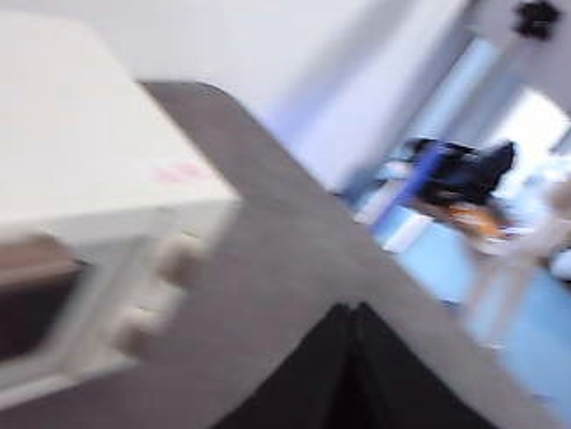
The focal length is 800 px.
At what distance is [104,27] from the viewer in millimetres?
949

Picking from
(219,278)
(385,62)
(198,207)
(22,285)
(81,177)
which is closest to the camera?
(22,285)

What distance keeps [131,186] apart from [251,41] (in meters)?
0.722

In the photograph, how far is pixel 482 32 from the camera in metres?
1.407

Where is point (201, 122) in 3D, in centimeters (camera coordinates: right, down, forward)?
(-11.1, -12.2, 107.1)

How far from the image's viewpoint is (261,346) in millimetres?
788

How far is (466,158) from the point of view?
219.4 centimetres

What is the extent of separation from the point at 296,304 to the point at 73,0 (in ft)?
1.345

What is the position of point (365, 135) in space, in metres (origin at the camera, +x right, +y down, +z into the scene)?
(0.173, -0.172, 1.716)

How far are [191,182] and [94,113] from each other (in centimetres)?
7.9

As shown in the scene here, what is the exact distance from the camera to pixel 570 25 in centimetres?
126.3

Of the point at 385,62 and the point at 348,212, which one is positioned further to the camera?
the point at 385,62

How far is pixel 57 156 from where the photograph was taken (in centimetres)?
48.9

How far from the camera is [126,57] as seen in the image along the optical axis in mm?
1014

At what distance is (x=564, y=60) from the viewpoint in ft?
4.215

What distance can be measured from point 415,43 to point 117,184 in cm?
117.8

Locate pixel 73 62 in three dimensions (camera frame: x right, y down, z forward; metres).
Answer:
(-0.152, -0.109, 0.585)

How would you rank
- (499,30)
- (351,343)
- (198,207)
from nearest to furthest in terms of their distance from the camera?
(351,343)
(198,207)
(499,30)

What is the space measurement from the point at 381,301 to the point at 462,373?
0.414ft

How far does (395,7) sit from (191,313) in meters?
0.851

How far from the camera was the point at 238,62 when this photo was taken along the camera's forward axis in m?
1.205

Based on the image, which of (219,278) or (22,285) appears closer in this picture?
(22,285)
